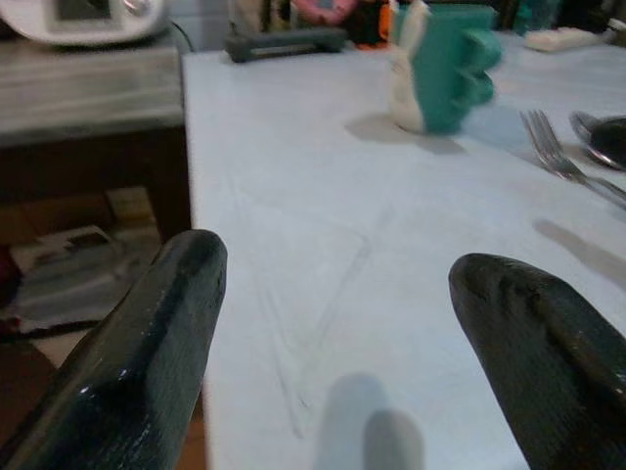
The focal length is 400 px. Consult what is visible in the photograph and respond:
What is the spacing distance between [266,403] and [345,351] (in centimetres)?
3.6

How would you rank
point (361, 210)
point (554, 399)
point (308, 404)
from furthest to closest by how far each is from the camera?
point (361, 210), point (308, 404), point (554, 399)

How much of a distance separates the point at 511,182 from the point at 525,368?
227mm

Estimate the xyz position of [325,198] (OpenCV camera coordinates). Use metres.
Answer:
(0.006, -0.023, 0.256)

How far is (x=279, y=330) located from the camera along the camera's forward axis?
164 millimetres

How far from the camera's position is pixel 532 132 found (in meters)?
0.335

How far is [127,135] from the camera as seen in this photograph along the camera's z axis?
42.7 cm

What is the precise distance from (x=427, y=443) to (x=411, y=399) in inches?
0.60

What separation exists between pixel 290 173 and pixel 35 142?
0.979 feet

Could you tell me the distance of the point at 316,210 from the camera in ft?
0.802

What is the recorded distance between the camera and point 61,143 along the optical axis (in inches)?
16.24

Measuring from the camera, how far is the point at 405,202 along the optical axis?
25.1 centimetres

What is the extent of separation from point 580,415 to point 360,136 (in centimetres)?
30.7

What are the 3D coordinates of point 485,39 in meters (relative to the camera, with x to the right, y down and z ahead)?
(0.119, -0.137, 0.278)

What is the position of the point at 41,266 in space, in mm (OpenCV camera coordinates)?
(-639, 76, 915)

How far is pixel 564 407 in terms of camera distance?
0.064 meters

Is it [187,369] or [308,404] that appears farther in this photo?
[308,404]

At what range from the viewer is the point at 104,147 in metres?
0.429

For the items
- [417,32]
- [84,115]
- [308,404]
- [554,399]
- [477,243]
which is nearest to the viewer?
[554,399]

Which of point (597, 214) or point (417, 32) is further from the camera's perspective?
point (417, 32)

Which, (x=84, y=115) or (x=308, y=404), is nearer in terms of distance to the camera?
(x=308, y=404)

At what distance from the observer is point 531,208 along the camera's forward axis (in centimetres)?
24.4

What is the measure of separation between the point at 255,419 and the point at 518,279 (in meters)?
0.097
